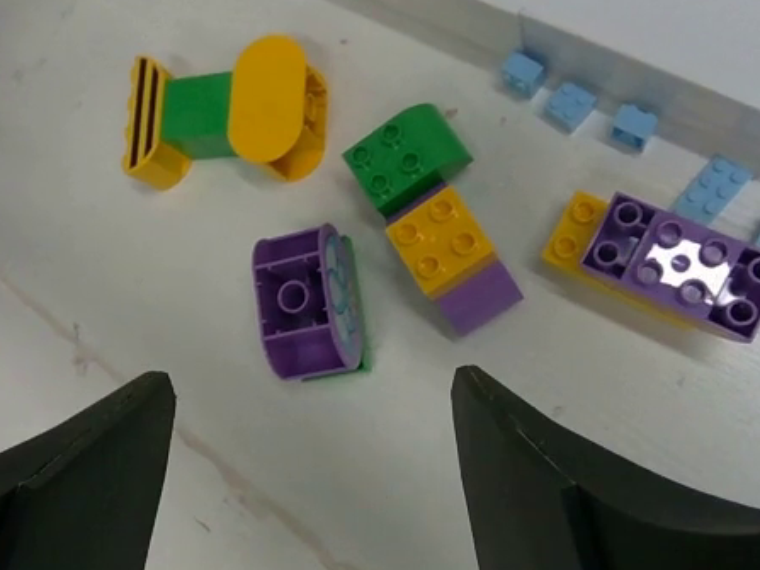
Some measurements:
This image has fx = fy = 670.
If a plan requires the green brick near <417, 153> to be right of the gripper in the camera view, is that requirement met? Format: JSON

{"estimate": "yes"}

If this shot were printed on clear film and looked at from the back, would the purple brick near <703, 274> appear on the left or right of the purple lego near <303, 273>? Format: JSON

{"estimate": "left"}

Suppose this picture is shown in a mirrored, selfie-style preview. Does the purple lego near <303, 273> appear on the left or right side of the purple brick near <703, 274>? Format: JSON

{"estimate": "right"}

